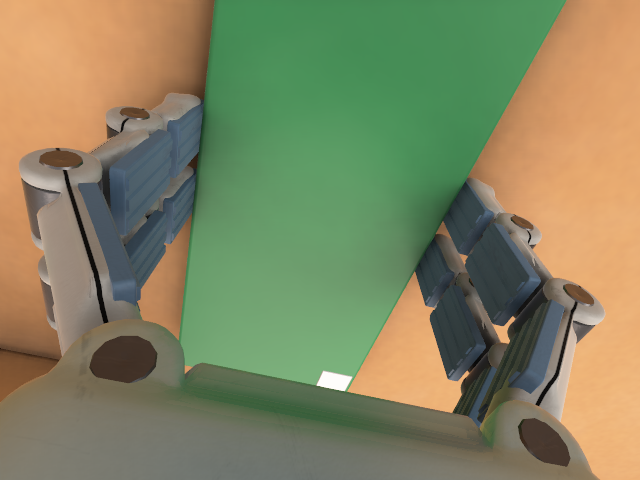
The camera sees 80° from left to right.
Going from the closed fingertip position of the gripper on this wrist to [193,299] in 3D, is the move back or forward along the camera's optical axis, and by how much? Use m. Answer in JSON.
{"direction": "forward", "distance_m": 0.034}

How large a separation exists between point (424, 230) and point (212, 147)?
89 millimetres

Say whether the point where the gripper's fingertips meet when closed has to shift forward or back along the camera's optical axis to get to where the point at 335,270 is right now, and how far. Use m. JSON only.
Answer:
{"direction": "forward", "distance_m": 0.021}

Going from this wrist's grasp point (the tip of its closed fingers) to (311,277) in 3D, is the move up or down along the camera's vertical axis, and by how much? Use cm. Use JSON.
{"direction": "down", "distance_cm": 3.1}

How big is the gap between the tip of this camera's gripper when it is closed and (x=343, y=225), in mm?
14

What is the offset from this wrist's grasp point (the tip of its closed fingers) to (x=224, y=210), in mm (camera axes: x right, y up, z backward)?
(-40, -2, -5)

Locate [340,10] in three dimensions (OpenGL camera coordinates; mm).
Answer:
(6, 68, -113)

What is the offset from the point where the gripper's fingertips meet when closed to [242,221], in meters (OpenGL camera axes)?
(-0.033, -0.006, -0.008)

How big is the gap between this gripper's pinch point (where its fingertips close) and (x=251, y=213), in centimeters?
2.9

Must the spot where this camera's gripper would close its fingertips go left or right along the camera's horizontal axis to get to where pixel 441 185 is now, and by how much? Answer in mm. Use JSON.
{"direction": "right", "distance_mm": 46}

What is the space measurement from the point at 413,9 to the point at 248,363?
18.1 centimetres

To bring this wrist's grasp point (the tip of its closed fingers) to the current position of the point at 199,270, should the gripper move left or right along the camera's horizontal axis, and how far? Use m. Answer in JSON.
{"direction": "left", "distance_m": 0.056}

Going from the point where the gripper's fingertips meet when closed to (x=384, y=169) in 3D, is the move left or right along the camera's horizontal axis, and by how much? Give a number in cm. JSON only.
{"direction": "right", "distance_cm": 2.3}

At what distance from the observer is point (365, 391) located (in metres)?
0.25

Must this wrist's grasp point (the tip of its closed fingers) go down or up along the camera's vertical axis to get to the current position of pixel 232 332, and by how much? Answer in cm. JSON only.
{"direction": "down", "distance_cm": 6.2}

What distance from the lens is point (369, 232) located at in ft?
0.52

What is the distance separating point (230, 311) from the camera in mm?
187

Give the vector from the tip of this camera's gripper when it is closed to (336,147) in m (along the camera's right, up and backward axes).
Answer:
(0.005, 0.019, 0.011)

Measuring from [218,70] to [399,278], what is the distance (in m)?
0.11

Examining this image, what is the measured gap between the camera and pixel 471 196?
5.45 inches
